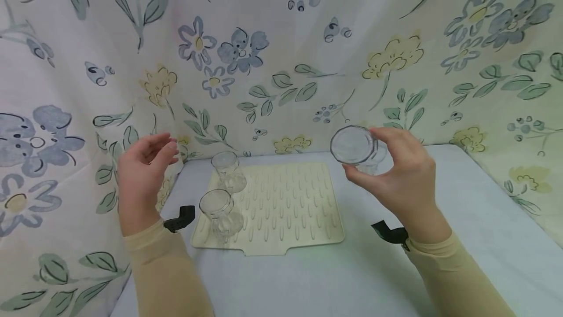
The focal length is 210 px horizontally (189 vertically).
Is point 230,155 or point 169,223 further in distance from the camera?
point 230,155

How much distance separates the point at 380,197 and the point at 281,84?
38.7 centimetres

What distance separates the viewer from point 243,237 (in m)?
0.539

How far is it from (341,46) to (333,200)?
441mm

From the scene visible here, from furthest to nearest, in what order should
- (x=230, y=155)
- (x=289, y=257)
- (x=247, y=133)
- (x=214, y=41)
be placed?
(x=247, y=133)
(x=230, y=155)
(x=289, y=257)
(x=214, y=41)

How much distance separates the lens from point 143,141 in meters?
0.383

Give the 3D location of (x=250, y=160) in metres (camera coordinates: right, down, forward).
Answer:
(-0.117, 0.009, 0.758)

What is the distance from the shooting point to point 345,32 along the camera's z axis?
454 millimetres

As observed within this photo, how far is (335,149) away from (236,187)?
39.0cm

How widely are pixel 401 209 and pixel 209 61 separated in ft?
1.671

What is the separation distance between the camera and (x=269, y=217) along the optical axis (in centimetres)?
57.8

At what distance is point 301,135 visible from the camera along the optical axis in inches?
27.09

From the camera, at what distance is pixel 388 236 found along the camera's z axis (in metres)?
0.374

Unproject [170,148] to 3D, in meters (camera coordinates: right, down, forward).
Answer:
(-0.198, -0.020, 0.363)

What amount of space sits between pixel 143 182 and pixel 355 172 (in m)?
0.346

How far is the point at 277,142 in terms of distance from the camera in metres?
0.720

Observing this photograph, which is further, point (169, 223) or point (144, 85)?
point (144, 85)

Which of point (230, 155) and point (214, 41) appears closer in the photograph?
point (214, 41)

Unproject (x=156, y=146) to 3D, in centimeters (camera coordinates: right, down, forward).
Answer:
(-24.6, -2.6, 40.5)

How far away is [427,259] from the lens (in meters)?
0.310

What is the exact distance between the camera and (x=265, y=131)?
0.669 m

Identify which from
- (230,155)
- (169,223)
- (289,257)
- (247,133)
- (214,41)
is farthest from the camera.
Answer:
(247,133)

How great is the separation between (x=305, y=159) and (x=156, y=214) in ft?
1.636
